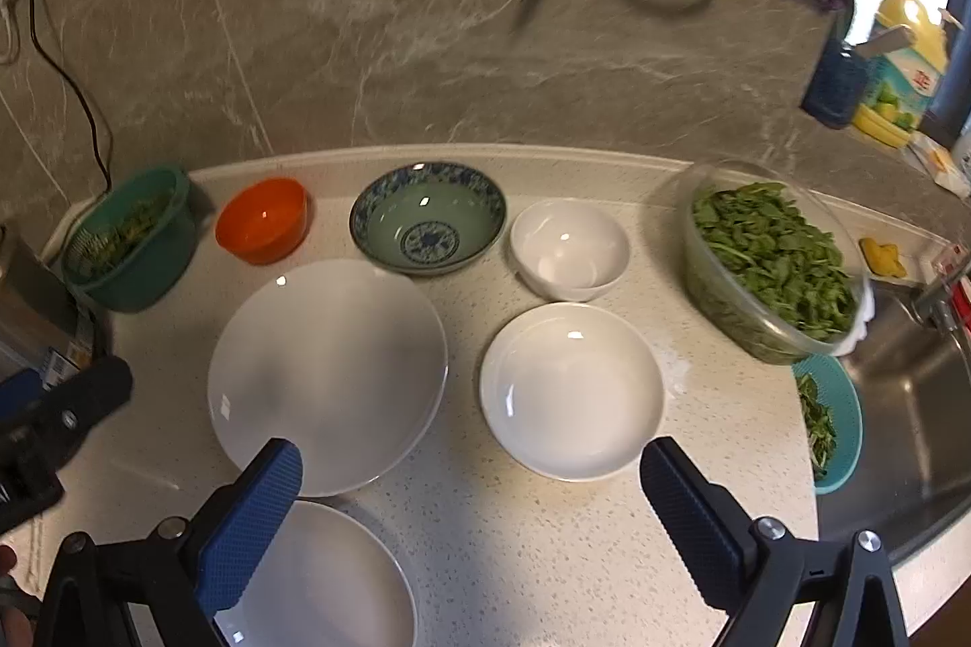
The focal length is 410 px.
left or right: which way does the orange bowl at (260, 225) go to reach the green bowl at (425, 219)?
1: right
2: left
1
Check this for me: is the white bowl at (570, 253) narrower than 20 cm?
1: Yes
2: No
1
If the orange bowl at (260, 225) stays put, which way does the white bowl at (570, 253) go to reach it, right or left?
1: right
2: left
2
